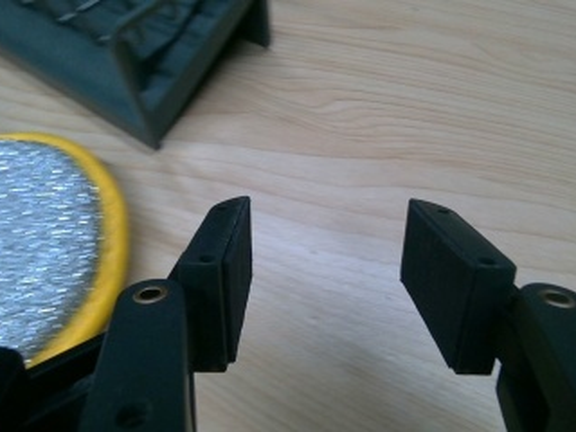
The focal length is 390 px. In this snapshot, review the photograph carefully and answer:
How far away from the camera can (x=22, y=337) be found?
123 mm

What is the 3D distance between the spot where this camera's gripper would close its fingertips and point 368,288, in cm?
4.9

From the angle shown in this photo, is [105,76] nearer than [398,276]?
No

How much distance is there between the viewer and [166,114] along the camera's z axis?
0.187 metres

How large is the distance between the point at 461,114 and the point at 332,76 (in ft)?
0.231

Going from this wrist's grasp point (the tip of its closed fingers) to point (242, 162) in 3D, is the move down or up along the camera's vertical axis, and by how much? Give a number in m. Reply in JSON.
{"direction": "up", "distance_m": 0.031}

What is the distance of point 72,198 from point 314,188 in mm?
97

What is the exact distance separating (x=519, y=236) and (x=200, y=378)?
0.450 feet

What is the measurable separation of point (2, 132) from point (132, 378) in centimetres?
20.8

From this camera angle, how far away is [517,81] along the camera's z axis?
0.667 feet

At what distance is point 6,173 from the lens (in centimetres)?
15.5

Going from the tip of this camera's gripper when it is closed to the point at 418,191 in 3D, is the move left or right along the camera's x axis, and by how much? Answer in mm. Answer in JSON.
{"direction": "right", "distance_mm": 47}

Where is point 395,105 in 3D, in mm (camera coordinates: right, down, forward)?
(55, -57, 199)

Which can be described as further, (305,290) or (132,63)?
(132,63)

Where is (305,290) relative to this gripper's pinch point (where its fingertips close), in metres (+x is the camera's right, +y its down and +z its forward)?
(-0.005, 0.023, 0.040)

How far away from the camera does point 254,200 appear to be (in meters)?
0.174

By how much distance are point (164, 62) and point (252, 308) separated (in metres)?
0.122

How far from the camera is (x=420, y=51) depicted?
21.9 centimetres

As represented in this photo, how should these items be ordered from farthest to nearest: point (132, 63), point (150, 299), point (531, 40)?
point (531, 40)
point (132, 63)
point (150, 299)

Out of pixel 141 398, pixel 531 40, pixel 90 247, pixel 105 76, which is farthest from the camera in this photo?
pixel 531 40

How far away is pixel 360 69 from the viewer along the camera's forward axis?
0.214 m

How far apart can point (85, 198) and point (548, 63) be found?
239mm

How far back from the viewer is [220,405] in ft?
0.437

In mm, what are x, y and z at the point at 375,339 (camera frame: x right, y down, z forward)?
(32, 45, 141)

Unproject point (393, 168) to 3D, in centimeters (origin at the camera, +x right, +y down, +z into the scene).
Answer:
(4.9, -2.2, 17.9)

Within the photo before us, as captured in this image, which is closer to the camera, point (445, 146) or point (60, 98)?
point (445, 146)

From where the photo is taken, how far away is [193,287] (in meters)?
0.074
